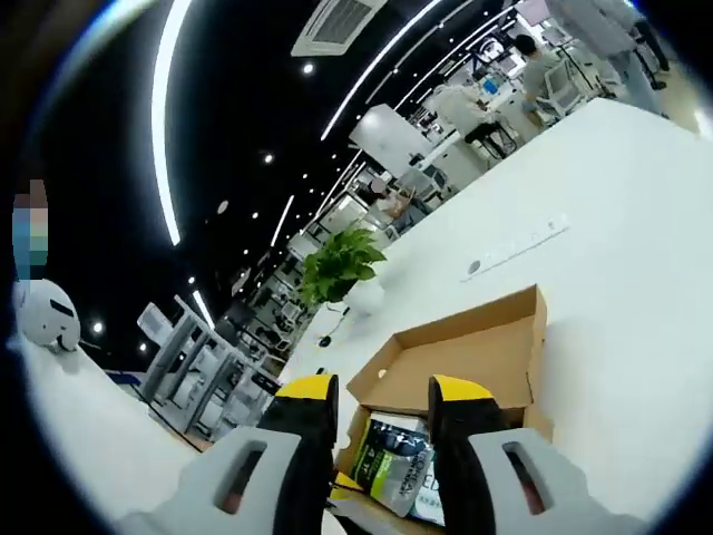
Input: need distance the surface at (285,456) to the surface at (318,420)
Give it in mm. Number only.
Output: 20
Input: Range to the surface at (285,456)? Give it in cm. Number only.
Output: 5.0
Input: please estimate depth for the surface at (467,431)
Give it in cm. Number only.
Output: 6.3
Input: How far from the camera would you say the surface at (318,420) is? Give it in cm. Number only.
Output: 6.9
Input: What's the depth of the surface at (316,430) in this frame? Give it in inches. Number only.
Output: 2.5
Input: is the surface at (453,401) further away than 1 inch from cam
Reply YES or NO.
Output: YES.
